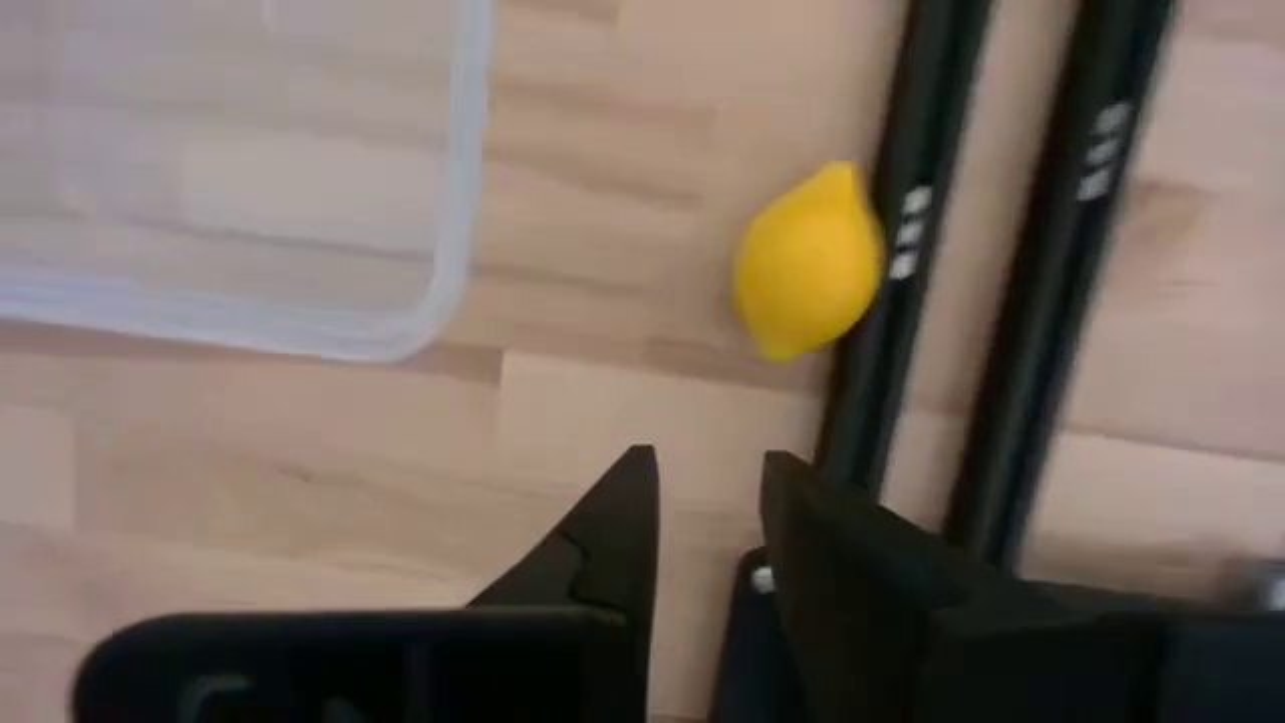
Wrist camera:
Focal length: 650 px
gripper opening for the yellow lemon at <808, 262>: 5.1 cm
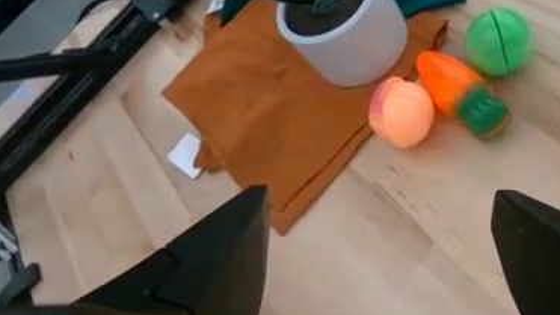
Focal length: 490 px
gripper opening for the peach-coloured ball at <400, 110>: 5.0 cm
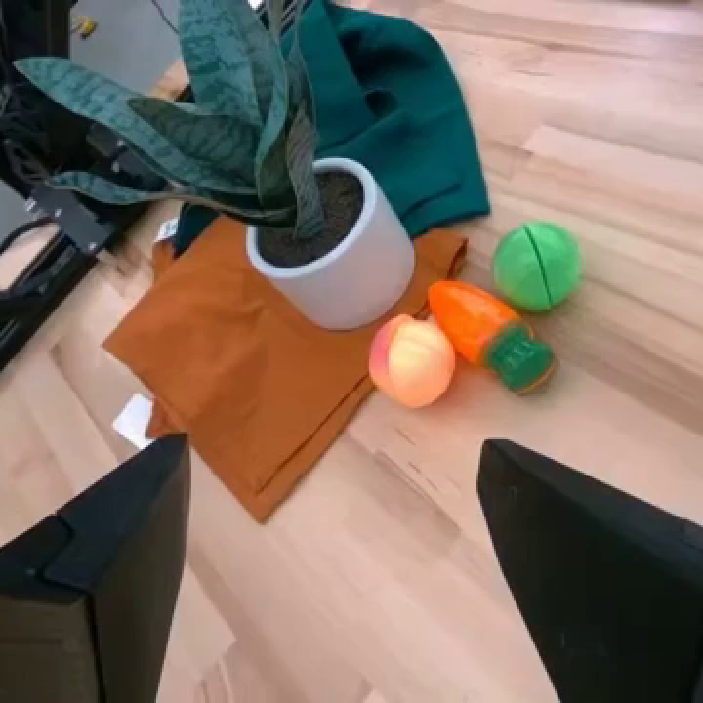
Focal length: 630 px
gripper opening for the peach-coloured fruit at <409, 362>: 5.0 cm
